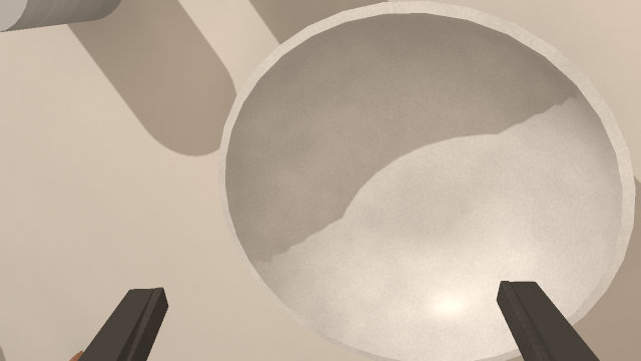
Question: Say the depth of the bowl at column 423, row 179. Measure in cm. No need to be exact. Return JSON.
Answer: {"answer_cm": 17}

Question: Can you tell how far the surface at column 135, row 184 is from the camera in cm? No need to be exact. Return JSON.
Answer: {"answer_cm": 23}

Question: Find the distance between the surface at column 63, row 9 and the camera. Measure in cm. No need to be exact. Return JSON.
Answer: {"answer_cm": 16}

Question: distance camera the surface at column 571, row 184
Measure in cm. No need to be exact. Return JSON.
Answer: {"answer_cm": 14}

